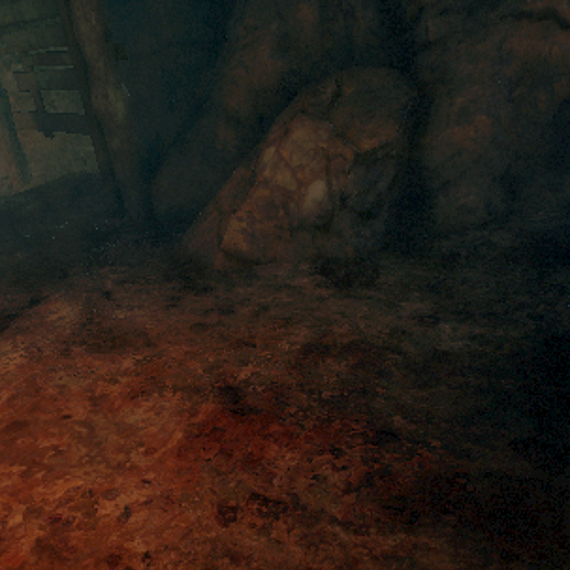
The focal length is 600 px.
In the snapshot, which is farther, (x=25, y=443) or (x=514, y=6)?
(x=514, y=6)

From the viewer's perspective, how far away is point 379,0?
6616mm

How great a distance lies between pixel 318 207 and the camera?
5.65 metres

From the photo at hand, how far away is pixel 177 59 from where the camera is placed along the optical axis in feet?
26.6

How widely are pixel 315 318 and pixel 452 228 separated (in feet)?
6.61

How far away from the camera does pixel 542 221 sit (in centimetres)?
590

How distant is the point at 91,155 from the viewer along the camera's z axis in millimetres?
10362

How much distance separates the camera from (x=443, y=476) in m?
3.13

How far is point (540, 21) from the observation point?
246 inches

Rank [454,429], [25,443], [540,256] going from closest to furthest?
1. [454,429]
2. [25,443]
3. [540,256]

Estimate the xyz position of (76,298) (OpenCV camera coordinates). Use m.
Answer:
(-2.06, 0.14, 5.75)

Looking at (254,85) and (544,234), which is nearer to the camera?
(544,234)

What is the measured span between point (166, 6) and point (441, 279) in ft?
17.7

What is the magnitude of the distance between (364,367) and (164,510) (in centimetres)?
174

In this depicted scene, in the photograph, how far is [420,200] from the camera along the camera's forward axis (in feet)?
20.4

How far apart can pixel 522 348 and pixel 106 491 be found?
9.29ft

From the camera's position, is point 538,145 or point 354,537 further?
point 538,145

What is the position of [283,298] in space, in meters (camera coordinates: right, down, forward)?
(-0.04, 0.14, 5.13)

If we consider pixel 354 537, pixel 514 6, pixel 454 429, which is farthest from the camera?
pixel 514 6

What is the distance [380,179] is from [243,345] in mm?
2266

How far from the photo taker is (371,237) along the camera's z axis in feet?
19.6

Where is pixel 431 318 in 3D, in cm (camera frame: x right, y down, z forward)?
(103, 28, 456)

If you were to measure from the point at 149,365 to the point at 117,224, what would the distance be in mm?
3654
